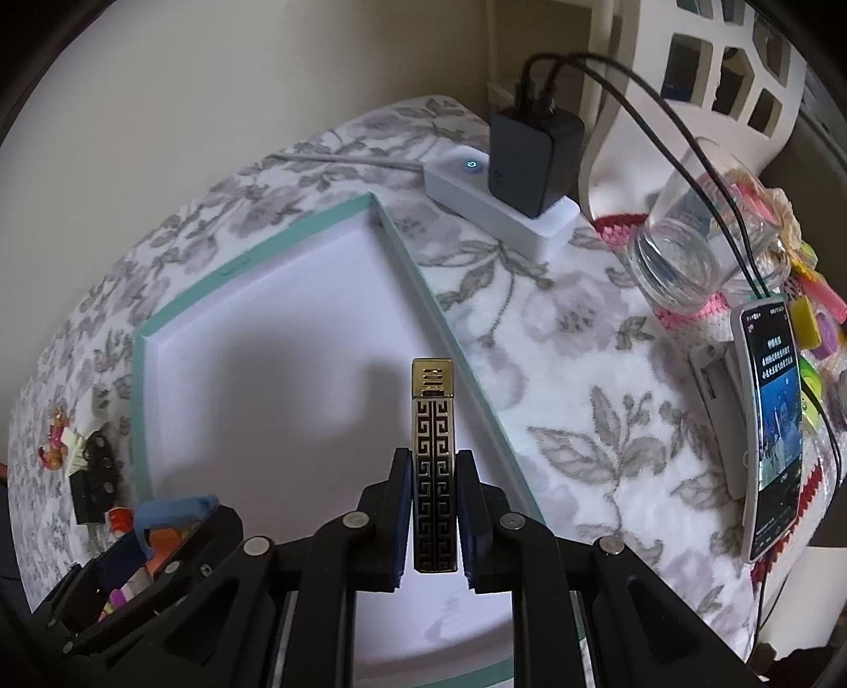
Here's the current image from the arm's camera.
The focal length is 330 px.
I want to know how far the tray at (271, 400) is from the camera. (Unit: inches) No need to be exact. 7 in or so.
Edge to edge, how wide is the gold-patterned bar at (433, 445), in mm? It measures about 14 mm.
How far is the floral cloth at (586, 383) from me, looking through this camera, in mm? That's 169 mm.
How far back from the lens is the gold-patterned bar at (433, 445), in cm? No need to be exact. Depth: 11 cm.
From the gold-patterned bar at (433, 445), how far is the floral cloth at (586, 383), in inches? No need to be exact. It's about 4 in.
